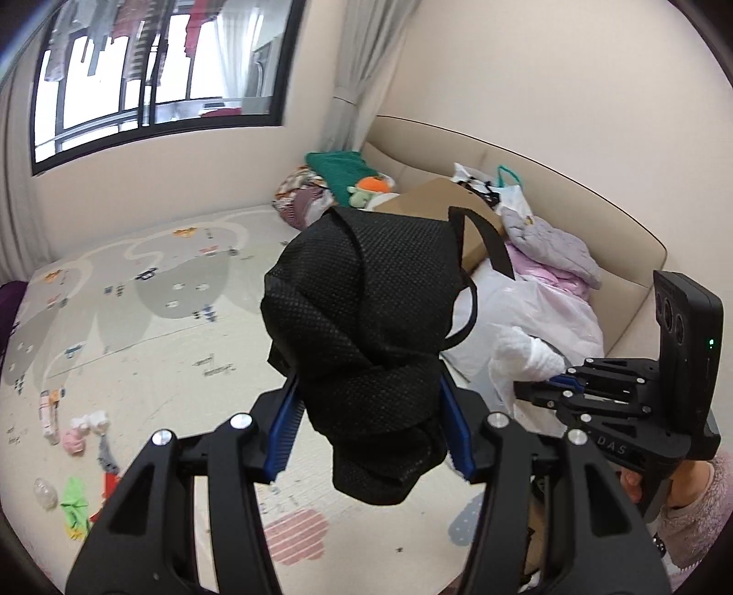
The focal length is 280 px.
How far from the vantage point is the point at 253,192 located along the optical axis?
142.9 cm

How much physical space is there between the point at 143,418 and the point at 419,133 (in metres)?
1.618

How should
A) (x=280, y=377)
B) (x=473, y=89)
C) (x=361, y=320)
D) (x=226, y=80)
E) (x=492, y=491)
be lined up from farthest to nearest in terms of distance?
1. (x=226, y=80)
2. (x=473, y=89)
3. (x=280, y=377)
4. (x=361, y=320)
5. (x=492, y=491)

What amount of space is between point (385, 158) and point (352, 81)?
20.25 inches

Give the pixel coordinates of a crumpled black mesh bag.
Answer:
(366, 311)

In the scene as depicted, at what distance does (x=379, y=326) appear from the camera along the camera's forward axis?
84mm

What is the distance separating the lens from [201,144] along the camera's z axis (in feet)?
3.621

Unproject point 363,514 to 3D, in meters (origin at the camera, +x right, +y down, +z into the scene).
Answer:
(-0.013, 0.429, 0.435)

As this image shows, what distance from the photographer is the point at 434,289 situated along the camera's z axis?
0.092 m

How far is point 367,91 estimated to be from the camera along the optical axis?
1.356 m

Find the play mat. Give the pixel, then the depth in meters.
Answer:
(150, 311), 0.704 meters

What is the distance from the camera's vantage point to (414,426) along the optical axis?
0.287ft

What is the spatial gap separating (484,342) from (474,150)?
887 millimetres

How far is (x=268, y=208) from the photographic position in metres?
1.478

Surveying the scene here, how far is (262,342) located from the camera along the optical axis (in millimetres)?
732

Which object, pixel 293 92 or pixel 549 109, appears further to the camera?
pixel 293 92

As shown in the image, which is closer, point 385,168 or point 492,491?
point 492,491

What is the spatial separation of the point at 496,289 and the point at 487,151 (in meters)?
0.726

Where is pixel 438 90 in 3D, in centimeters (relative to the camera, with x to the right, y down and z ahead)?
(37.3, -111.3, 118.8)
